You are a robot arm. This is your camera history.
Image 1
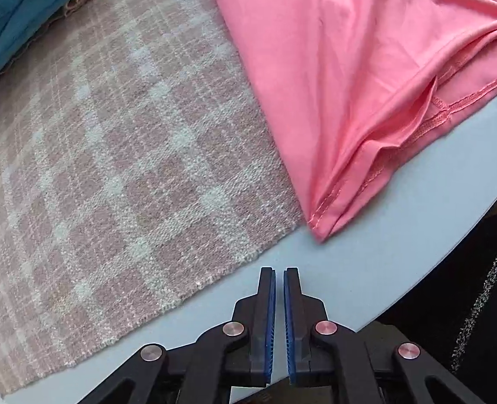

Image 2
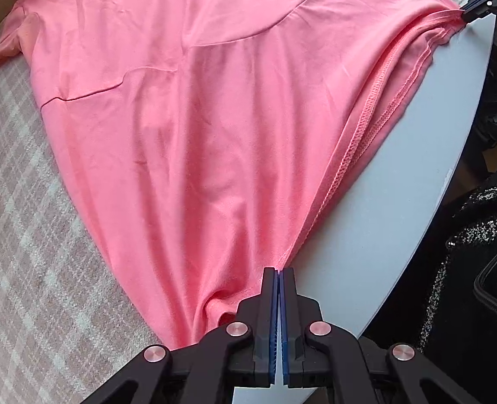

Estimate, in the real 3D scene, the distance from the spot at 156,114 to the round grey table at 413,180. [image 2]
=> 0.180 metres
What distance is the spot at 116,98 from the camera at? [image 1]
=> 0.167 metres
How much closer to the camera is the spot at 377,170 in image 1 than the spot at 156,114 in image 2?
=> 0.034 metres
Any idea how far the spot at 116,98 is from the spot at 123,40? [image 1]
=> 0.061 metres
